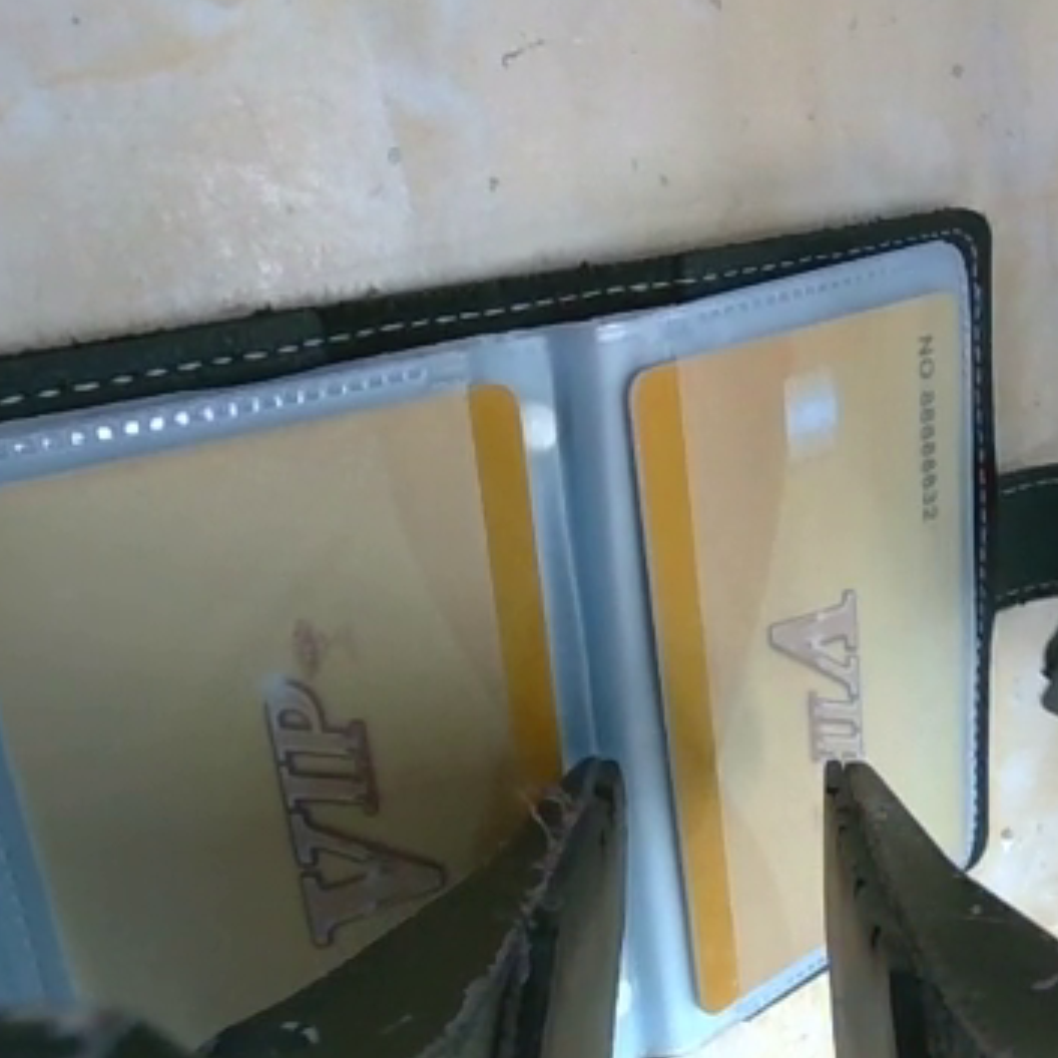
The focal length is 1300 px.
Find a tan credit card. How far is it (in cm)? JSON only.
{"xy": [253, 602], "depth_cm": 11.8}
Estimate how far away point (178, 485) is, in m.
0.112
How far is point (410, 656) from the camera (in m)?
0.130
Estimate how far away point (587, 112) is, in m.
0.140
